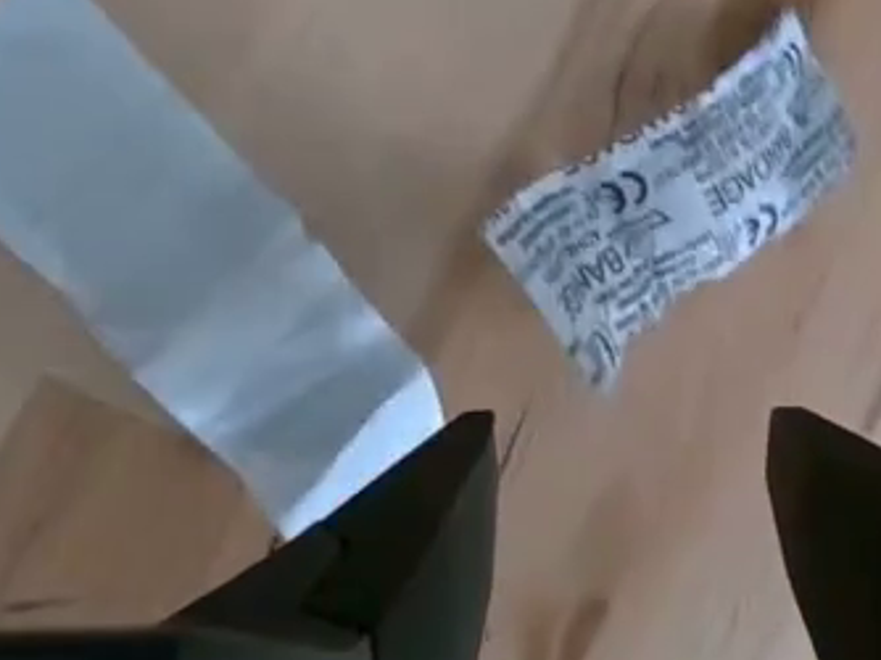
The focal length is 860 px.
Estimate how far the printed sachet at x=679, y=196 sits to the left or right of the gripper tips. [m] Positive means right.
0.007
What is the fingertip distance to the plain white sachet at x=138, y=281, in m?
0.069
